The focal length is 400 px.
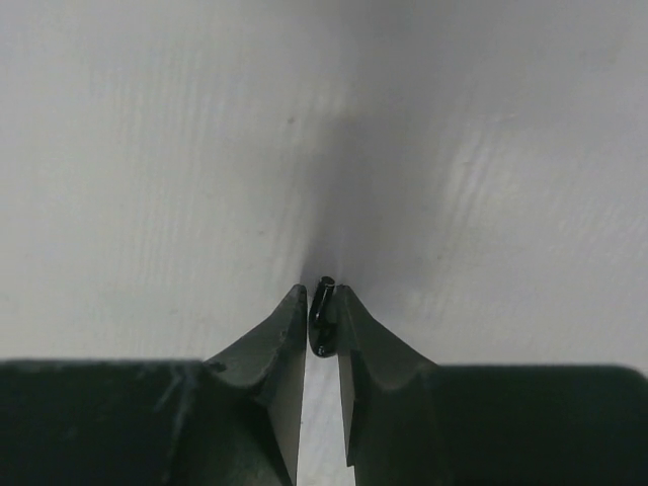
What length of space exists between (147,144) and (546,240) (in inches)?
5.59

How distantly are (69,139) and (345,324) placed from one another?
0.121m

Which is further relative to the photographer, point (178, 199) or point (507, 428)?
point (178, 199)

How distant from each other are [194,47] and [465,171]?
3.75 inches

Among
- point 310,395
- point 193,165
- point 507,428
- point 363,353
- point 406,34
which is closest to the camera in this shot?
point 507,428

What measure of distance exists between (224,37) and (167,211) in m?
0.064

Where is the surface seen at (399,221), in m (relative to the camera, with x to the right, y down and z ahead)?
(0.026, -0.009, 0.137)

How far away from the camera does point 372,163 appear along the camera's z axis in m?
0.131

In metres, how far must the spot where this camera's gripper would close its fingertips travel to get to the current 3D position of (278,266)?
0.019

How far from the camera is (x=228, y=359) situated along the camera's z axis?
0.078 metres

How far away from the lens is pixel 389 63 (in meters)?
0.118

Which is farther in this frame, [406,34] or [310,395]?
[310,395]

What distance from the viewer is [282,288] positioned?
0.154 m

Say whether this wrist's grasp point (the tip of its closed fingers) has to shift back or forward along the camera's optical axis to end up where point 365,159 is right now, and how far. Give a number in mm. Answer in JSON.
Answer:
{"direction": "back", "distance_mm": 19}

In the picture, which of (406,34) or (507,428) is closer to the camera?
(507,428)

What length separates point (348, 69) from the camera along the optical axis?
0.121 metres

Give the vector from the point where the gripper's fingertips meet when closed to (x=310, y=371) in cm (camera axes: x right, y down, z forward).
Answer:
(-0.5, 3.6, 1.8)

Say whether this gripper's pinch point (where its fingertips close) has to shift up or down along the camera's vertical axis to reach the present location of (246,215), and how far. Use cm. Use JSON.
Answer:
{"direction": "up", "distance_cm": 2.9}

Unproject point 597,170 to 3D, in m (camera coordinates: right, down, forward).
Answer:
(0.085, -0.023, 0.122)

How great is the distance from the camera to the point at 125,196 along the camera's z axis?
0.486ft

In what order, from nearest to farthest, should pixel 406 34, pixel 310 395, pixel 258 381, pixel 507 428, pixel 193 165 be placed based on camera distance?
pixel 507 428 < pixel 258 381 < pixel 406 34 < pixel 193 165 < pixel 310 395

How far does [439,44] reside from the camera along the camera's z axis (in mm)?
115

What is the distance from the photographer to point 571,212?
5.02 inches

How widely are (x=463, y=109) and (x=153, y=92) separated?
101 millimetres

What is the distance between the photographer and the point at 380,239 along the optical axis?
0.140 metres

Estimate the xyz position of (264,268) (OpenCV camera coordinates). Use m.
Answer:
(-0.023, 0.009, 0.151)

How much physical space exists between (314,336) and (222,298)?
1.59 inches
